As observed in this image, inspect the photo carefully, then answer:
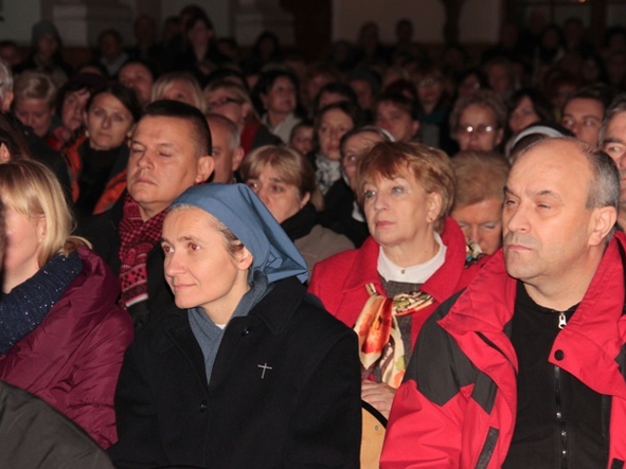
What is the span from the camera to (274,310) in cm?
299

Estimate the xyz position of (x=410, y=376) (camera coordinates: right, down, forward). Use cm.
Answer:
(27, 40, 295)

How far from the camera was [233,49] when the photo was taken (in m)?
12.7

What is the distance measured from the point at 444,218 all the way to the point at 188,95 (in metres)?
2.78

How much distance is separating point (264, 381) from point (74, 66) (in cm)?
898

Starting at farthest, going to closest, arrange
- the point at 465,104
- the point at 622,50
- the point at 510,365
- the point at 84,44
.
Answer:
the point at 622,50 → the point at 84,44 → the point at 465,104 → the point at 510,365

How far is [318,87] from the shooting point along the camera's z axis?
9293 mm

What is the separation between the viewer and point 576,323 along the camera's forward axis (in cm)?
280

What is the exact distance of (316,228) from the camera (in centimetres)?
483

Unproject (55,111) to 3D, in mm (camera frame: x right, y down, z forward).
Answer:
(-1869, -892, 7593)

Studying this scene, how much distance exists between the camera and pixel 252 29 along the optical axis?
53.2 ft

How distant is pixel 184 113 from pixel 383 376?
1.50 metres

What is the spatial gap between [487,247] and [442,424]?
72.3 inches

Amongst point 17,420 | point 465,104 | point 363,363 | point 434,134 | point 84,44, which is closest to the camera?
point 17,420

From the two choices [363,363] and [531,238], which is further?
[363,363]

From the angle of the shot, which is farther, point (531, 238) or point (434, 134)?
point (434, 134)

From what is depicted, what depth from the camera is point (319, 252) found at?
472 cm

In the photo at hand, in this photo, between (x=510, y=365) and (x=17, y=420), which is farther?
(x=510, y=365)

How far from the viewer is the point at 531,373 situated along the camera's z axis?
9.39 feet

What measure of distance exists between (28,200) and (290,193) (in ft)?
5.99

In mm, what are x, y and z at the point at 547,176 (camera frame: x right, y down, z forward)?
(650, -162, 2924)

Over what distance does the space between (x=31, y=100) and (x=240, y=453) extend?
4518 mm

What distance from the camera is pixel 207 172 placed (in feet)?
14.7
